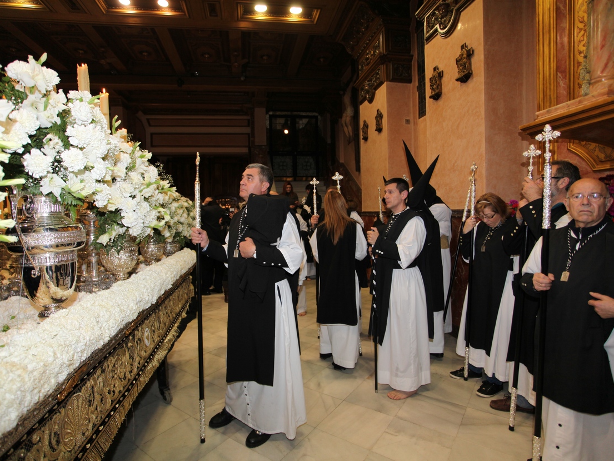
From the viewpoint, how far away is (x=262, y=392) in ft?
8.54

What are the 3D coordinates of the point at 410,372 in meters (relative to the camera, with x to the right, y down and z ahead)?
(0.94, 1.28, 3.21)

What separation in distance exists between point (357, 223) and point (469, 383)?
1973 mm

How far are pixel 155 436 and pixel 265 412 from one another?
91 cm

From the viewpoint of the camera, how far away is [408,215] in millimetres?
3259

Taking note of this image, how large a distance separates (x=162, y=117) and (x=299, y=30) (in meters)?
8.54

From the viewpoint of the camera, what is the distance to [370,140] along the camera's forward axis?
823 centimetres

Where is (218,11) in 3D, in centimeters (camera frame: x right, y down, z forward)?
(-201, -494, 792)

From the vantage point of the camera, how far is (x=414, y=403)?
3.17 meters

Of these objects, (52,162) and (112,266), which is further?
(112,266)

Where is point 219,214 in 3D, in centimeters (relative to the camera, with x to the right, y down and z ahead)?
(-173, -31, 693)

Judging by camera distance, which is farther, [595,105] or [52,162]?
[595,105]

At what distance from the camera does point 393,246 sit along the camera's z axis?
3112 mm

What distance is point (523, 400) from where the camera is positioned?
304 cm

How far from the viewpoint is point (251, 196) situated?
8.31 ft

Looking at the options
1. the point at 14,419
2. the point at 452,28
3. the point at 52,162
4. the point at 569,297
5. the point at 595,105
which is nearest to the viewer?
the point at 14,419

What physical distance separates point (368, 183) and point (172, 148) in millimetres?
9888

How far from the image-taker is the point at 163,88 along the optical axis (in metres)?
11.9

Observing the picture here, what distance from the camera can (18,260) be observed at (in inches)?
68.8

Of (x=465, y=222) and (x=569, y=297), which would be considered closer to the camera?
(x=569, y=297)

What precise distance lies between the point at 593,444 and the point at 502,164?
3.30 m

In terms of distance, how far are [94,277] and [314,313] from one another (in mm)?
4413

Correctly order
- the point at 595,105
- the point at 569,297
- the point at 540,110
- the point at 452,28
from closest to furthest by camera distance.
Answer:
the point at 569,297 < the point at 595,105 < the point at 540,110 < the point at 452,28
